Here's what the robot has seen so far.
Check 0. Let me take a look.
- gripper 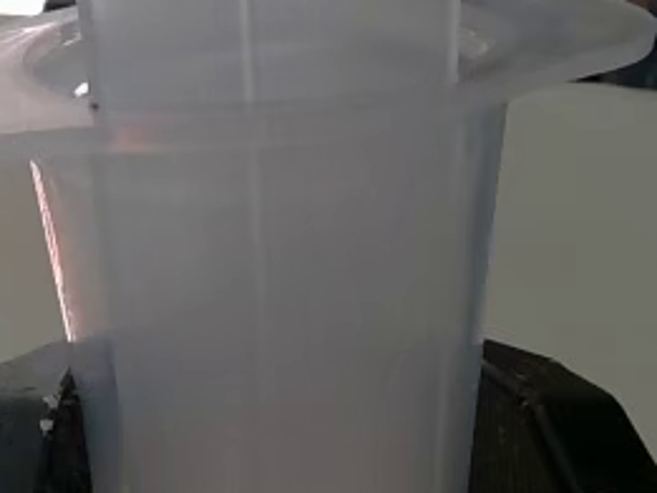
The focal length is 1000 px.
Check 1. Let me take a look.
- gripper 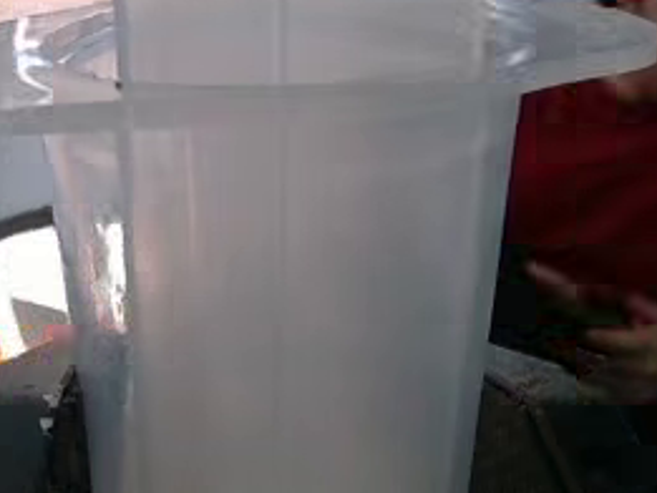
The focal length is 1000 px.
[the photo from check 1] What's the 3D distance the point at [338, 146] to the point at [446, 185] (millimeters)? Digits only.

9

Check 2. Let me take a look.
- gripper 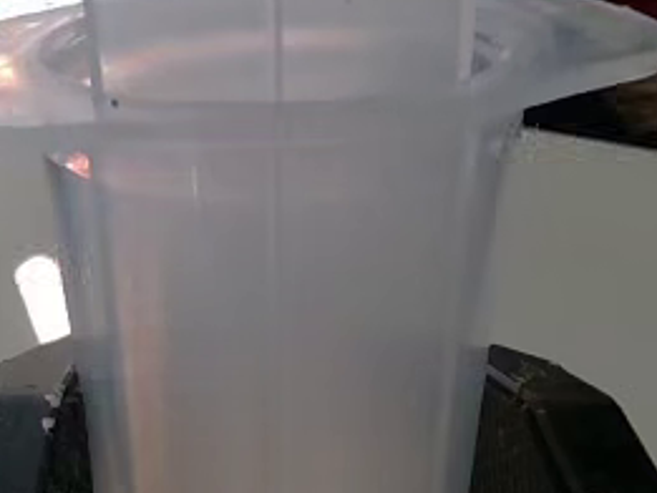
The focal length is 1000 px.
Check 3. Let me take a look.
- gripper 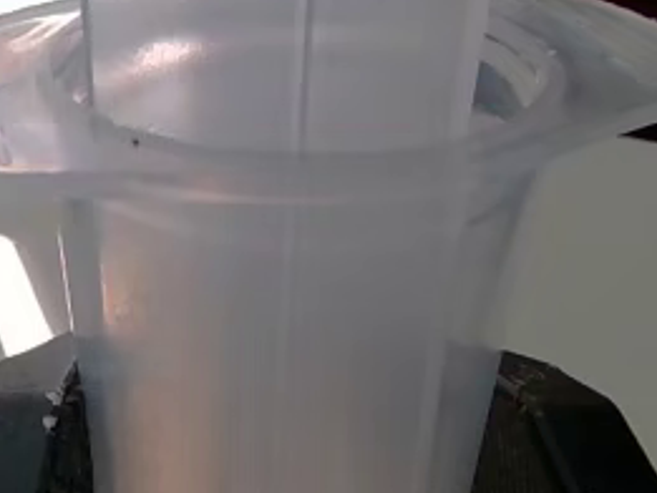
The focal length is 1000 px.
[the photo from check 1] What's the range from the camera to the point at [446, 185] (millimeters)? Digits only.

77

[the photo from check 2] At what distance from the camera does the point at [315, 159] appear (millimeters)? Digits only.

70

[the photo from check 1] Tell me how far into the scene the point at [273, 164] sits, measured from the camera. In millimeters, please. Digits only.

73

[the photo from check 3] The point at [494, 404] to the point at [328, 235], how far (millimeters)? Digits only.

24

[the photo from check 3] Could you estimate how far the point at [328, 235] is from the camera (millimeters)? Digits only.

70

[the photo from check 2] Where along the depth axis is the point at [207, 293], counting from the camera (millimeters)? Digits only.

73

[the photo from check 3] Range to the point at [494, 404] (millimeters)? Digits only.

85

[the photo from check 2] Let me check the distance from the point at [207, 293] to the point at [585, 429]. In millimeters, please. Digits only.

29

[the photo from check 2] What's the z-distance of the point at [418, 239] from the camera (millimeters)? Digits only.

74

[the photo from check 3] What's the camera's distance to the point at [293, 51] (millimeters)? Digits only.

68

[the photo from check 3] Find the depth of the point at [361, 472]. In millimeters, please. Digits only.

80

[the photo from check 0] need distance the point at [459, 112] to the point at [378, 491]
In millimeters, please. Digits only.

32

